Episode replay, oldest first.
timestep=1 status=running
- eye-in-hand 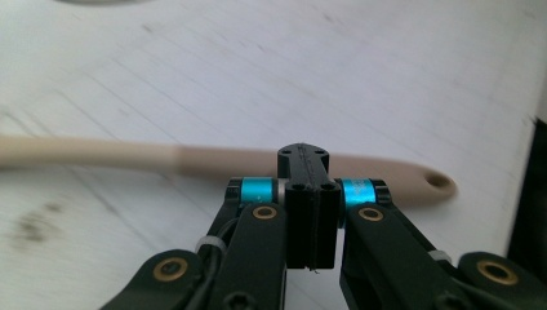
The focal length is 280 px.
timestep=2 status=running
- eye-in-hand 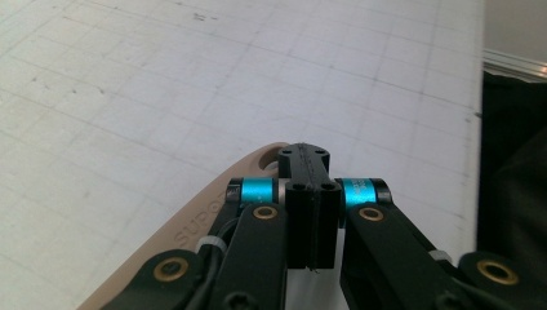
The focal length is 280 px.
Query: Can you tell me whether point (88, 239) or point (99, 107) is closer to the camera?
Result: point (88, 239)
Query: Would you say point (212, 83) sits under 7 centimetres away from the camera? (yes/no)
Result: no
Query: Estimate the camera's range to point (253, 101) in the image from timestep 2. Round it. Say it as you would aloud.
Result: fourteen centimetres
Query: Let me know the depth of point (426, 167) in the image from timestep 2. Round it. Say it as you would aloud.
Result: twelve centimetres
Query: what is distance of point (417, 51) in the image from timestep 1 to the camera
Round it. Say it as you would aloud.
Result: twenty-two centimetres
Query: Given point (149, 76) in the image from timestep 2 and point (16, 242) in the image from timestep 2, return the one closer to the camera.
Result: point (16, 242) in the image from timestep 2
